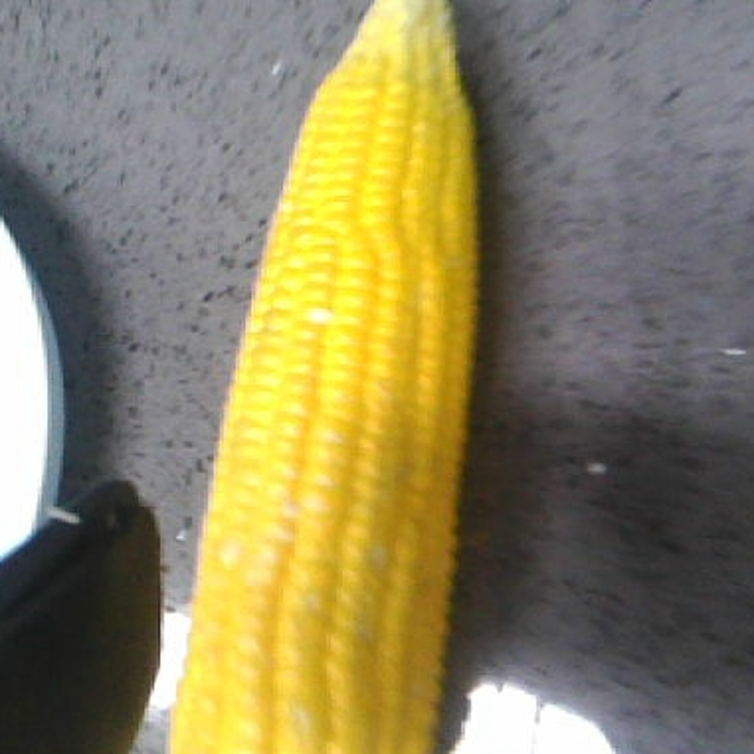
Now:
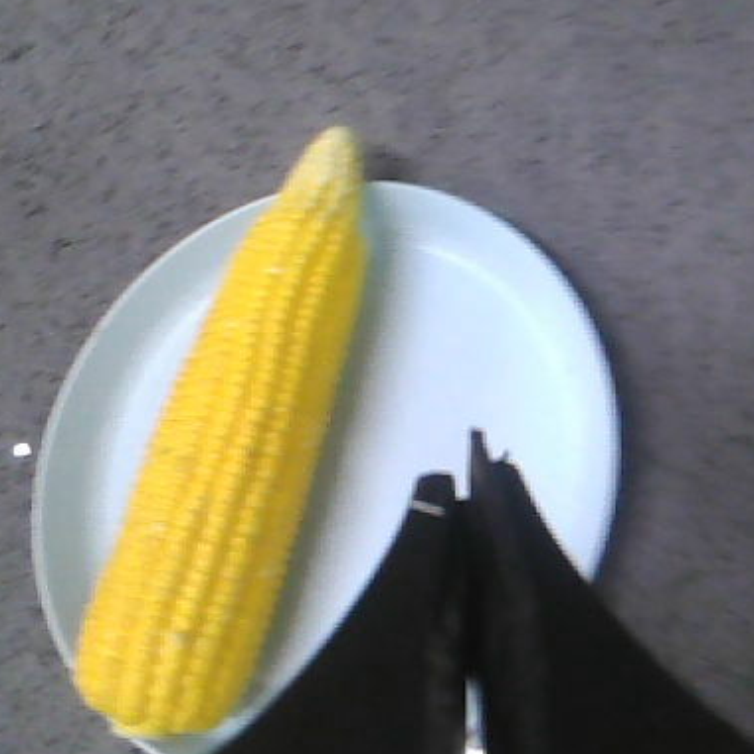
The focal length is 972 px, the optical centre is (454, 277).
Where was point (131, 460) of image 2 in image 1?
out of view
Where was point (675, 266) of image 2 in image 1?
[117, 112]
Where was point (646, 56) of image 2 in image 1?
out of view
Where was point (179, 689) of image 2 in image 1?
out of view
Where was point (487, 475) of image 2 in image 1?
on the gripper
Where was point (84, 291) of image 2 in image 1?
out of view
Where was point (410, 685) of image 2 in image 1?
on the gripper
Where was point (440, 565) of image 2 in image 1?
on the gripper
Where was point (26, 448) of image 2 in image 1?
out of view
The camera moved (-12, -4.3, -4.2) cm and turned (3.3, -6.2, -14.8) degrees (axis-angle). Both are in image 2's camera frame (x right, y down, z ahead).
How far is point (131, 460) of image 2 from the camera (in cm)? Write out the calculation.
In image 1: out of view, so can't triangulate
Depth by eye: about 32.7 cm
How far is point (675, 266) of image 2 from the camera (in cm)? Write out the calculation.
In image 1: (117, 112)
Lens distortion: small
With the camera's turn undone = (117, 112) rotated by (-3.3, 6.2, 14.8) degrees = (276, 108)
Parallax in x = 276 - 675 = -399 px
Pixels from centre = 276 - 454 = -178 px
Depth = (focal length * move right - pixels from centre * move ahead) / parallax = (972 * (-12) - (-178) * (-4.2)) / (-399) = (-11664 - 747.6) / (-399) = -12411.6 / (-399) = 31.1 cm
